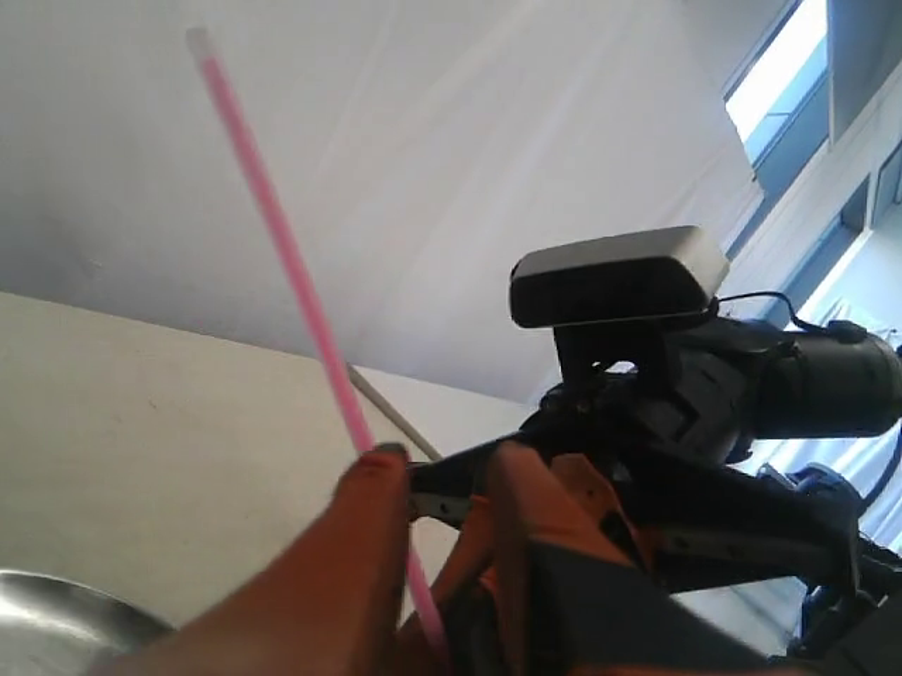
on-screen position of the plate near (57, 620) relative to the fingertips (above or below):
below
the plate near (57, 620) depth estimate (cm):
40.1
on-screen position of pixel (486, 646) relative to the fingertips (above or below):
below
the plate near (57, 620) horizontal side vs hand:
left
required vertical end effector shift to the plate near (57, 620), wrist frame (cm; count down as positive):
23.7
